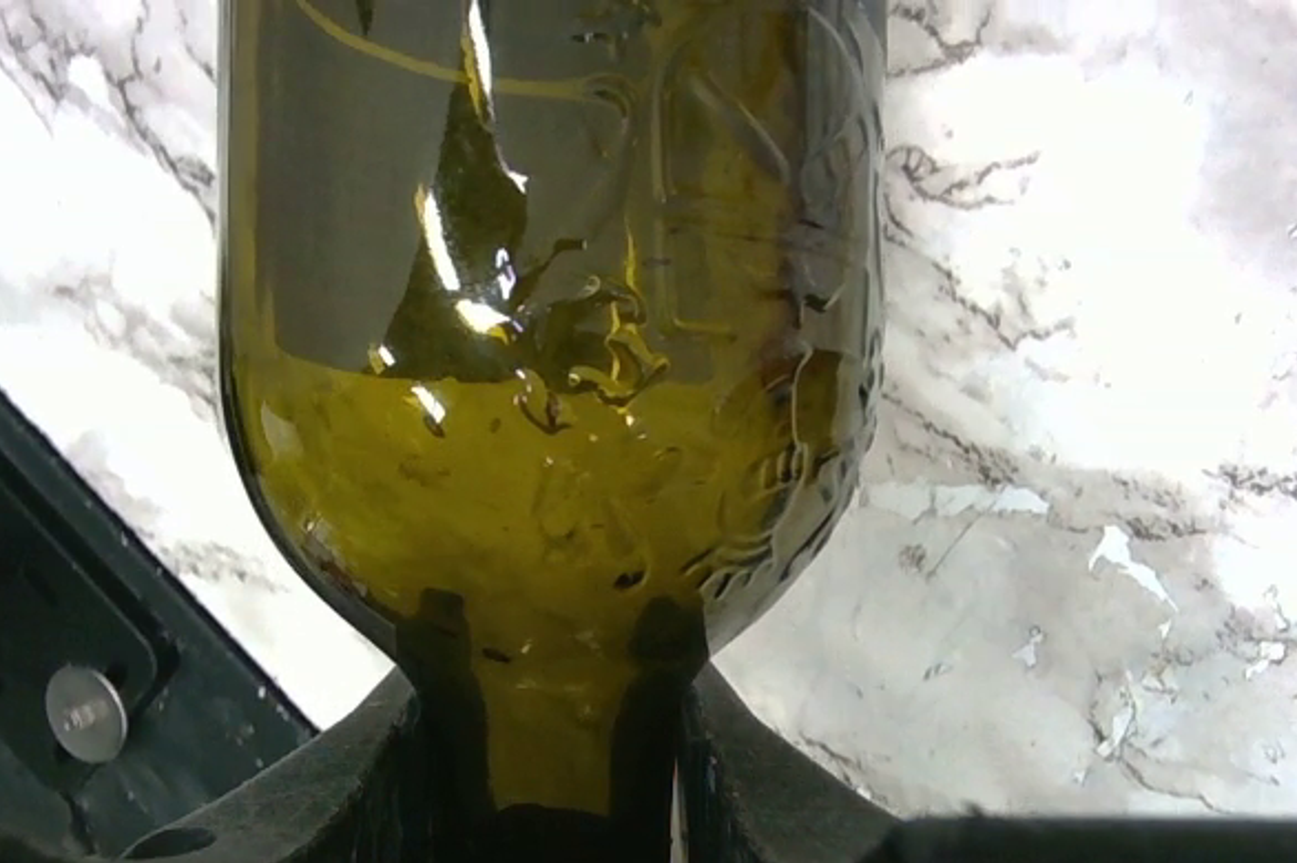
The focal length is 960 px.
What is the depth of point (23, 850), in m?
0.042
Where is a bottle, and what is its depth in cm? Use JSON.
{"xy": [547, 186], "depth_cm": 9.1}
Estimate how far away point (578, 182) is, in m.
0.091
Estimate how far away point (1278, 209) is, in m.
0.170
